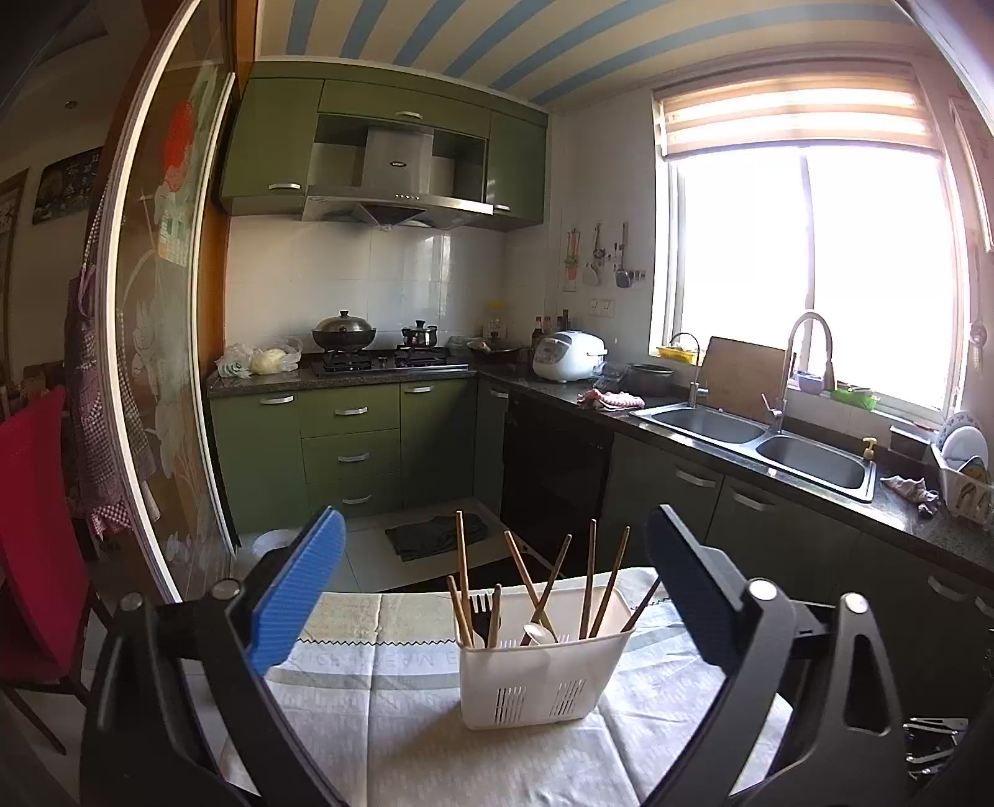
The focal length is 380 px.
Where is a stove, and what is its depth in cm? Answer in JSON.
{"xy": [384, 360], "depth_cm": 184.2}
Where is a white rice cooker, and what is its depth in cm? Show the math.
Location: (568, 354)
Edges: (533, 351), (605, 363)
Size in pixels = sqrt((605 - 533)**2 + (363 - 351)**2) = 73 px
Real size ~ 32.6 cm
Depth = focal length * real size / size in pixels = 380 * 32.6 / 73 = 169.7 cm
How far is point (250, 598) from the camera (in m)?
0.066
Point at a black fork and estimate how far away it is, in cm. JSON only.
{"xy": [481, 611], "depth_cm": 29.1}
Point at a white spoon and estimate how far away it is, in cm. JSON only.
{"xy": [540, 632], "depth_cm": 25.5}
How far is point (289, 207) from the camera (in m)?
1.503
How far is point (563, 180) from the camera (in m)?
1.914
